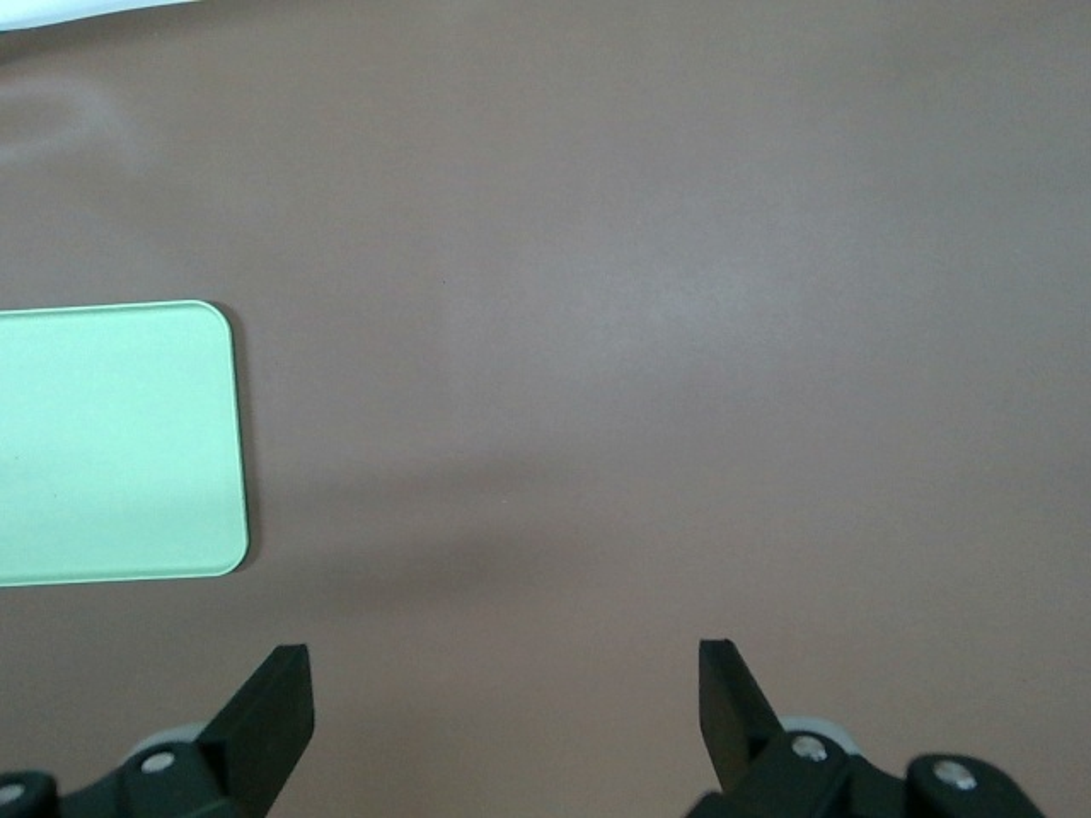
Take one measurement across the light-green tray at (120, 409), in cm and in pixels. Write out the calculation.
True size ≈ 26.8 cm
Edges: (111, 305), (125, 579)
Apparent size = √((125 − 111)² + (579 − 305)²) = 274 px
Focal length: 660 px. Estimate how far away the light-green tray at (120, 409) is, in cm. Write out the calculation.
Distance from the camera = focal length × true size / apparent size = 660 × 26.8 / 274 = 64.6 cm
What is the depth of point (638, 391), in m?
0.627
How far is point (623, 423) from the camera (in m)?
0.629
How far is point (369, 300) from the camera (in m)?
0.627
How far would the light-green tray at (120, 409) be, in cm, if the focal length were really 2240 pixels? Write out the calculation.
Distance from the camera = focal length × true size / apparent size = 2240 × 26.8 / 274 = 219.1 cm
